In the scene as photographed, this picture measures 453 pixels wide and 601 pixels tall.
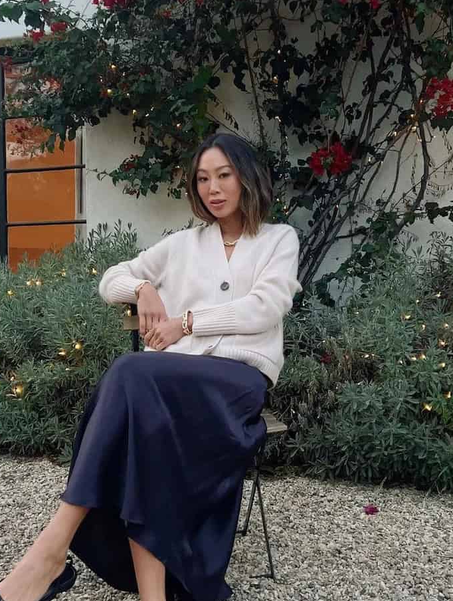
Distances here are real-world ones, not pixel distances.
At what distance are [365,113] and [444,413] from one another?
2.02 m

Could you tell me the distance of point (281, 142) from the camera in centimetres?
415

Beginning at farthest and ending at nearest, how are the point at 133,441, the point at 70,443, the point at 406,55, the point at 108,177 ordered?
the point at 108,177 → the point at 406,55 → the point at 70,443 → the point at 133,441

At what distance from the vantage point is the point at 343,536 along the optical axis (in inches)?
95.8

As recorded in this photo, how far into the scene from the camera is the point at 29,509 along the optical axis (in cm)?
266

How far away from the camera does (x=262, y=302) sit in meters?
2.01

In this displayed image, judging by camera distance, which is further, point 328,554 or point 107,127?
point 107,127

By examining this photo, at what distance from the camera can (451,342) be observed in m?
3.03

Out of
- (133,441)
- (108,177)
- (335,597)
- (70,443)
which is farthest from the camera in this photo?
(108,177)

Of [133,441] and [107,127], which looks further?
[107,127]

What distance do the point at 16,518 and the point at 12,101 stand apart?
9.57 ft

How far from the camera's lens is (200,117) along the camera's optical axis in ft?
13.2

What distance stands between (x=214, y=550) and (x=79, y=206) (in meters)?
3.53

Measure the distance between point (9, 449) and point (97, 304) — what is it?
0.87m

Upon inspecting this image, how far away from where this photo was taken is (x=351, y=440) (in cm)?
291

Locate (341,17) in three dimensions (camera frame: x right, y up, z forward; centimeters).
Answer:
(62, 154, 372)

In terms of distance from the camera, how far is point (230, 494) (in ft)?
6.07

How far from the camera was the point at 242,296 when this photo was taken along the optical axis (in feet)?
7.01

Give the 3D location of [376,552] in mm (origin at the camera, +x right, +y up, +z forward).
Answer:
(506, -849, 2299)

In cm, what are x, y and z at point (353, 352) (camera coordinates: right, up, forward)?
(57, -24, 308)

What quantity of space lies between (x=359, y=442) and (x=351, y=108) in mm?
2099

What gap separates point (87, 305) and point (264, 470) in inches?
46.5
